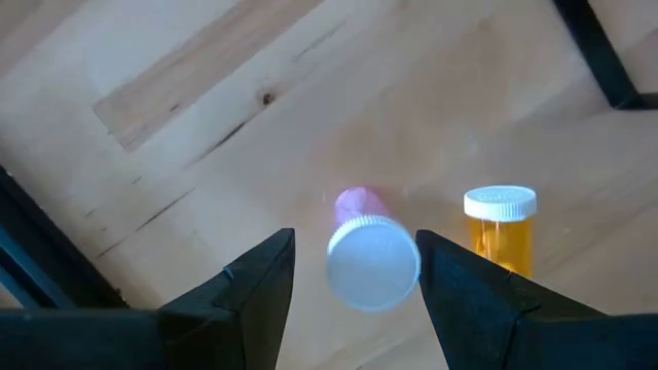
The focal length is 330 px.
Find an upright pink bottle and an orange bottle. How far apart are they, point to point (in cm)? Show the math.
Upright pink bottle: at (372, 261), depth ≈ 8.9 cm
Orange bottle: at (502, 231), depth ≈ 14.0 cm
Difference across the image ≈ 6.1 cm
Depth difference = 14.0 - 8.9 = 5.1 cm
Distance = √(difference across the image² + depth difference²) = √(6.1² + 5.1²) = 8.0 cm
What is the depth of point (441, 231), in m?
0.154
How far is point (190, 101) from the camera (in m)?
0.145
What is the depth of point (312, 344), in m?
0.169
